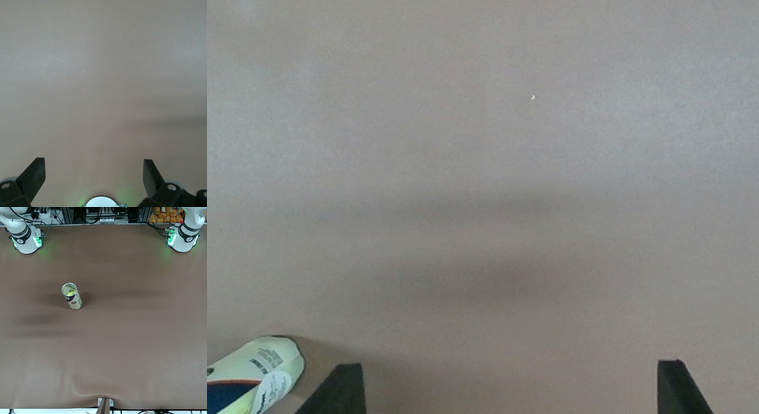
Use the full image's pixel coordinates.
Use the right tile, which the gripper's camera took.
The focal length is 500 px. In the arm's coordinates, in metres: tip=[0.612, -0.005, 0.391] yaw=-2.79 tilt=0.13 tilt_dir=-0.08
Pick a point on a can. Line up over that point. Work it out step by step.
Can: at (207, 409)
Spot straight below the gripper: (575, 222)
Error right in the picture: about -0.315 m
Error up in the picture: about -0.148 m
Picture right, in the arm's axes = (cos(yaw), sin(yaw)) = (cos(-2.79), sin(-2.79)) = (-0.939, -0.344)
Picture up, in the arm's axes = (-sin(yaw), cos(yaw)) = (0.344, -0.939)
Move = error right * picture right + error up * picture up = -0.315 * (-0.939, -0.344) + (-0.148) * (0.344, -0.939) = (0.245, 0.247) m
Goal = tip + move = (0.612, -0.005) + (0.245, 0.247) = (0.857, 0.242) m
Length of the move = sqrt(0.245^2 + 0.247^2) = 0.348 m
Lined up before the move (within 0.02 m)? 0.348 >= 0.02, so no
